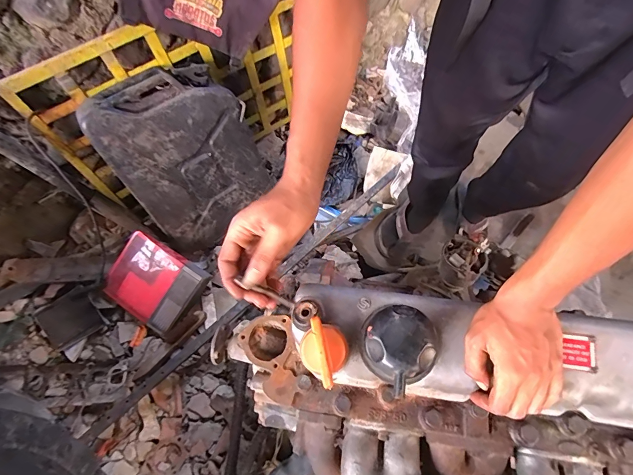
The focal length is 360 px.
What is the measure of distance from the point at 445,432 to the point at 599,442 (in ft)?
0.592

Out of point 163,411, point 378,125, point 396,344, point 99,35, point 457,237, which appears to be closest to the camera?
point 396,344

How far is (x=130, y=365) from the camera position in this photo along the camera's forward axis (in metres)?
0.952

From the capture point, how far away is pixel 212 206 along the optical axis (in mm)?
1030

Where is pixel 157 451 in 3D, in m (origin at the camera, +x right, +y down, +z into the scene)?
(-0.396, 0.534, 0.908)

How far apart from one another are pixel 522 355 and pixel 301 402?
27.3 cm

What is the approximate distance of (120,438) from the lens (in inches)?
35.73

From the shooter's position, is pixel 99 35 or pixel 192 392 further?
pixel 192 392

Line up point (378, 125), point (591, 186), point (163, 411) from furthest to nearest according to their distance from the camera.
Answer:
point (378, 125) > point (163, 411) > point (591, 186)

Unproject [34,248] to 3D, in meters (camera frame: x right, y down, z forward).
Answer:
(-0.759, 0.029, 0.989)

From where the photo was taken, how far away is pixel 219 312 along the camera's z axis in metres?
1.045

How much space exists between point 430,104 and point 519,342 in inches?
18.56

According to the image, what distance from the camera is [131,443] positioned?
0.906 metres

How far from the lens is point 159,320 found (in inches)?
39.01

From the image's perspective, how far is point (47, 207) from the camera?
103.8 centimetres

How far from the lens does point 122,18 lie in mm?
771

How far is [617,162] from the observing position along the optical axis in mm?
240

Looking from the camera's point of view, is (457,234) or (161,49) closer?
(457,234)

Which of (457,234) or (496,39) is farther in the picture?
(457,234)

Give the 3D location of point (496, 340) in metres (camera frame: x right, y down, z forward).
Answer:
(0.181, 0.103, 0.354)

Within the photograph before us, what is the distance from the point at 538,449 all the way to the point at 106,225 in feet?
3.746

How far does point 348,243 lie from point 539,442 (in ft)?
2.650

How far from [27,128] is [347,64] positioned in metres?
0.794
